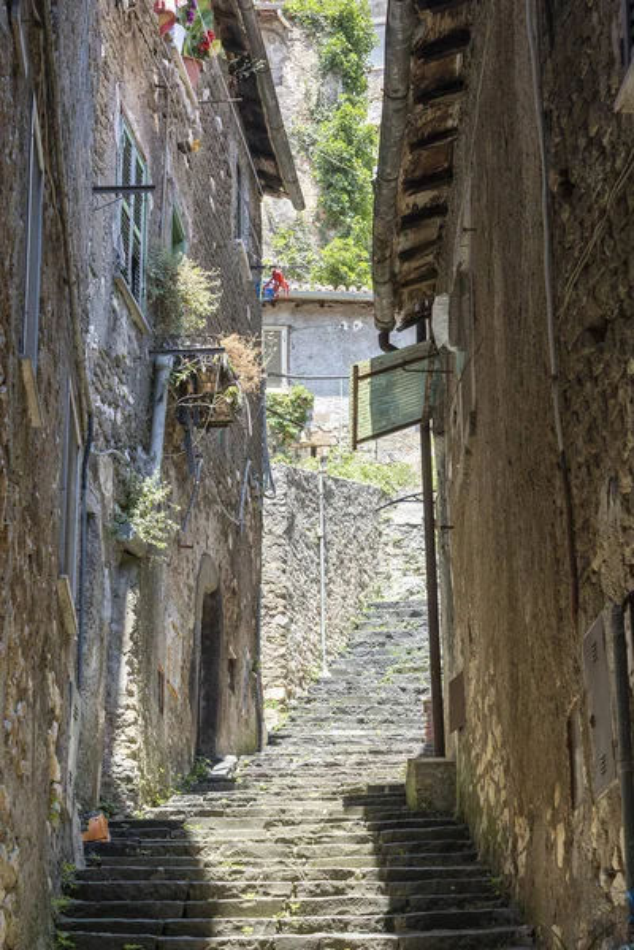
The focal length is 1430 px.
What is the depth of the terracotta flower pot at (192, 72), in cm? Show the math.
Edges: (186, 55), (196, 88)
Actual span ≈ 37.4 cm
Span in pixels = √((196 − 186)² + (88 − 55)²) = 34 px
Depth = focal length × actual span / span in pixels = 1430 × 37.4 / 34 = 1573.0 cm
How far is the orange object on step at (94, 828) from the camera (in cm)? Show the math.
Edges: (99, 813), (99, 842)
Actual span ≈ 19.3 cm
Span in pixels = 842 − 813 = 29 px
Depth = focal length × actual span / span in pixels = 1430 × 19.3 / 29 = 951.7 cm
